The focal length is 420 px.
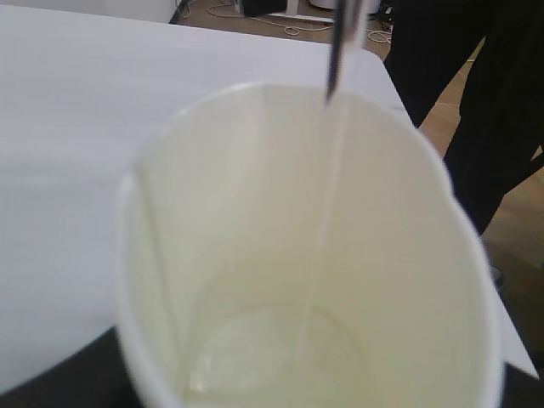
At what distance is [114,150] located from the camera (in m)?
0.26

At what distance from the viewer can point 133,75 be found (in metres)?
0.34

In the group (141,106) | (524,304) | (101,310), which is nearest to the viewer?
(101,310)

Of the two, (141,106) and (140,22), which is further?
(140,22)

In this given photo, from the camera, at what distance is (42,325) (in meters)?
0.17

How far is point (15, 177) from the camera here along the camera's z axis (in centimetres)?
23.4

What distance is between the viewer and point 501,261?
118.2 centimetres

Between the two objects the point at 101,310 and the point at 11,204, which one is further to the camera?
the point at 11,204

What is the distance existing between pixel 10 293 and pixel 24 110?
153 millimetres

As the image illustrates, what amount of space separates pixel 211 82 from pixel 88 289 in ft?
0.70

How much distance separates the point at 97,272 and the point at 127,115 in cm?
13.9

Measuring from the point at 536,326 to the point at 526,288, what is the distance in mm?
120

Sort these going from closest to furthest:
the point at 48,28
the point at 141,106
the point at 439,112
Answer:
the point at 141,106 → the point at 48,28 → the point at 439,112

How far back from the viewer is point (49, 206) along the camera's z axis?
22.1 cm

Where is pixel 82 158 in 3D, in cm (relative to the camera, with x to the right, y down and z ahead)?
(-11.4, -1.9, 25.4)

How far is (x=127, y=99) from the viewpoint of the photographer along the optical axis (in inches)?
12.27

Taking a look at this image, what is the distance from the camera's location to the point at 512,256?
1200 mm

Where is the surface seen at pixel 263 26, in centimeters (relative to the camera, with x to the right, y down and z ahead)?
(-4.3, -77.9, 200.2)

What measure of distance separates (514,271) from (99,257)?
1227 millimetres

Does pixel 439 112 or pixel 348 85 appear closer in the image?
pixel 348 85

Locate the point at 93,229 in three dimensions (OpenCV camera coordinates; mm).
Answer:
(-90, 20, 212)

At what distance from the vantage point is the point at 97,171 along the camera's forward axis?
0.25 m

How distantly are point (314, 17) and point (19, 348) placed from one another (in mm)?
2176
